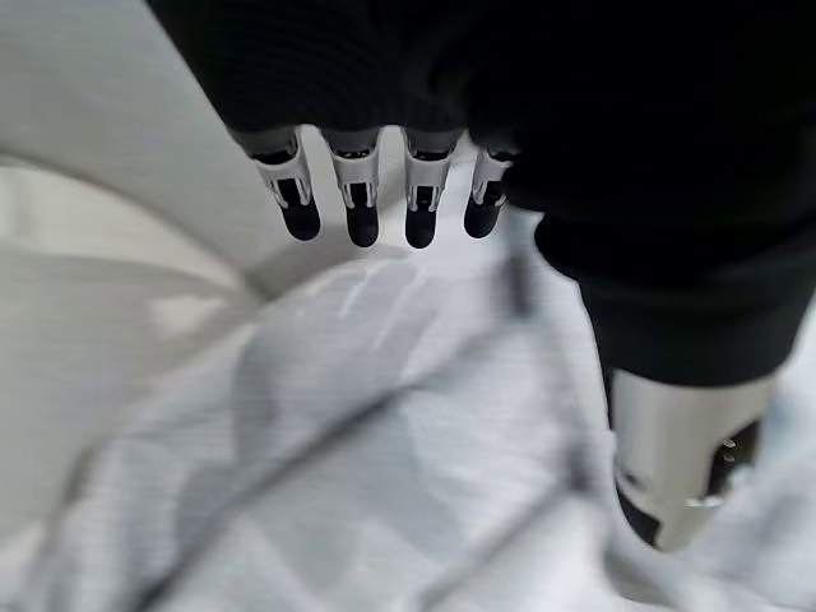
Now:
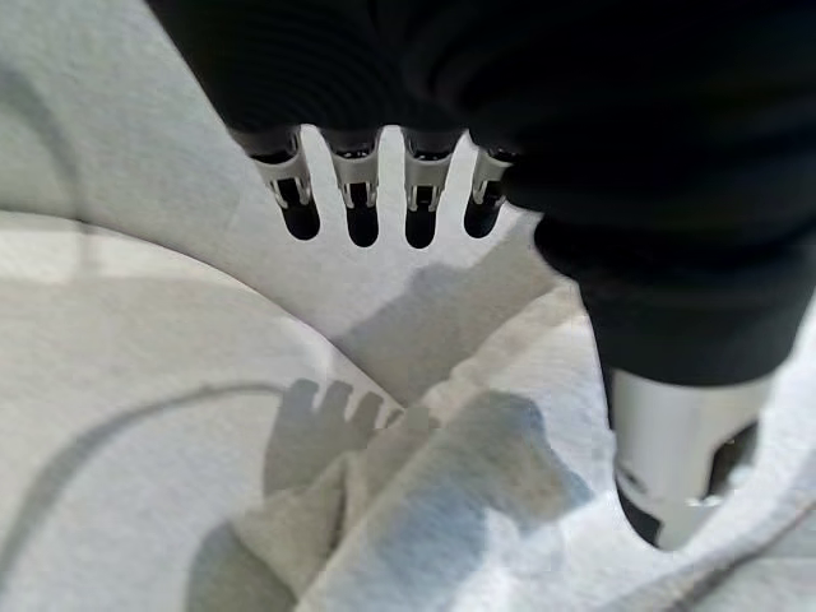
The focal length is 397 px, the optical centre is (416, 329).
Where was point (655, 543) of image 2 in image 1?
on the gripper
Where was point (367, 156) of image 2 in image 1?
on the gripper
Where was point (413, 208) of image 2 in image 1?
on the gripper
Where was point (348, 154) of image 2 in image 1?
on the gripper
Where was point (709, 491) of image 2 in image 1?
on the gripper
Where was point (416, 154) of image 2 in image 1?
on the gripper
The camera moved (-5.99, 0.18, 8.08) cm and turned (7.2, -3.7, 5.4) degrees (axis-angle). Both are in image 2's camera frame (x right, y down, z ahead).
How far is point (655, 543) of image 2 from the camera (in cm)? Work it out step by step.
In image 1: it moves with the camera, so can't triangulate
Estimated depth ≈ 8.3 cm
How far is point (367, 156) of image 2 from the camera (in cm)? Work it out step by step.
In image 1: it moves with the camera, so can't triangulate
Estimated depth ≈ 14.7 cm
